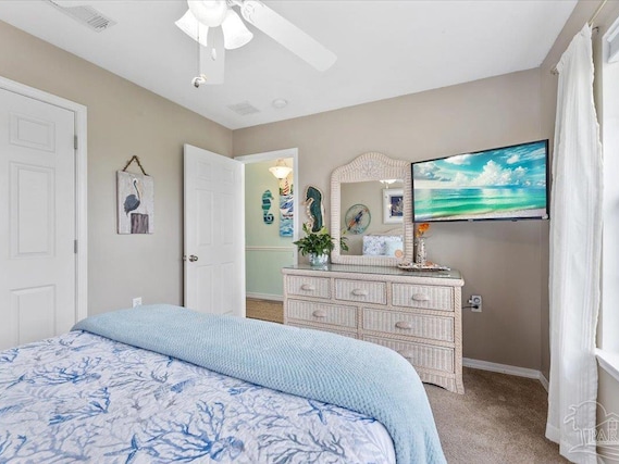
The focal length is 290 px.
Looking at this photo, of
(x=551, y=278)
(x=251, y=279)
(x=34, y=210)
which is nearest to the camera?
(x=551, y=278)

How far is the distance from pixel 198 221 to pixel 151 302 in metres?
0.89

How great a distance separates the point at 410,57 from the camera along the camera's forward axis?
2126 millimetres

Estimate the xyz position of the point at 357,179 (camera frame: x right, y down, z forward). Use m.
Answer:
(0.48, -0.52, 2.92)

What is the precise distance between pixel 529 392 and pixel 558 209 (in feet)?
4.63

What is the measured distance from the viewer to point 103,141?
2.40 meters

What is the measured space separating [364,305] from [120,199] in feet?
7.28

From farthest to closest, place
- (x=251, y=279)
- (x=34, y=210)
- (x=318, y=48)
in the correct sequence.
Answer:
(x=251, y=279) → (x=34, y=210) → (x=318, y=48)

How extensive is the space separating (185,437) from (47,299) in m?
2.04

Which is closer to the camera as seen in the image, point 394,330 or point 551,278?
point 551,278

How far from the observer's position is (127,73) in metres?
2.46

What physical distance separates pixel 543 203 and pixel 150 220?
315 centimetres

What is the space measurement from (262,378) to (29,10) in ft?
8.08

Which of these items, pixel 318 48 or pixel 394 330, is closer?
pixel 318 48

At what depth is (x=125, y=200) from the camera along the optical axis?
2543 mm

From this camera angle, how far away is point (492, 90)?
2.39m

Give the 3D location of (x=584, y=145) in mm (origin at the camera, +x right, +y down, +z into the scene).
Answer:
(1344, -425, 1379)

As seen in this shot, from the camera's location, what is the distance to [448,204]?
2392mm

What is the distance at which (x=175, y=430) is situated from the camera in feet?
2.39

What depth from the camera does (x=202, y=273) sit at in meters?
3.12

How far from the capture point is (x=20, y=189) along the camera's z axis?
1959mm

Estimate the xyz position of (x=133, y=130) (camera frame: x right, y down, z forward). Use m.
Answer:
(-1.53, -0.88, 2.61)

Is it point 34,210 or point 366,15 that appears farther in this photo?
point 34,210
